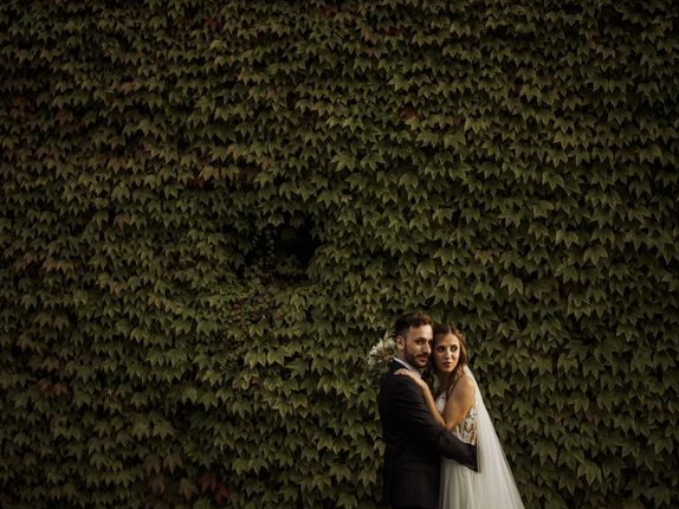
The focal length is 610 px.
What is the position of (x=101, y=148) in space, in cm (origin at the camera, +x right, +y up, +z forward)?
(-243, 108, 621)

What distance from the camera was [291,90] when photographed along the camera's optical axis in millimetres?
5989

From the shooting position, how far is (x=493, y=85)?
18.9 ft

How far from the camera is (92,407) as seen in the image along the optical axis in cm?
586

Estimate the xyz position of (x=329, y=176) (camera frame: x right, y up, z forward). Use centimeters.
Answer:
(-10, 75, 590)

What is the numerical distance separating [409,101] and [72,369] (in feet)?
13.7

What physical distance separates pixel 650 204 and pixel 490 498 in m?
3.17

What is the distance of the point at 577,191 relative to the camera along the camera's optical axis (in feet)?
18.3

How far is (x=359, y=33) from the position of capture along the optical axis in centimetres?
596

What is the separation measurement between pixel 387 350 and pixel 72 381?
10.5 ft

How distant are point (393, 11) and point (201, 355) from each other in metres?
3.78

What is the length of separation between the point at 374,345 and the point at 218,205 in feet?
6.67

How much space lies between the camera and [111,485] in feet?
19.0

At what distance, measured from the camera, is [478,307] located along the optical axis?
5.58m

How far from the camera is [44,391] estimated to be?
5964mm

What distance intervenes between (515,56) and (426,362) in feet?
10.7

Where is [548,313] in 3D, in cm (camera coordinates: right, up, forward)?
(187, -53, 552)

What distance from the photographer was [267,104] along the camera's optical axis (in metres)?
5.97
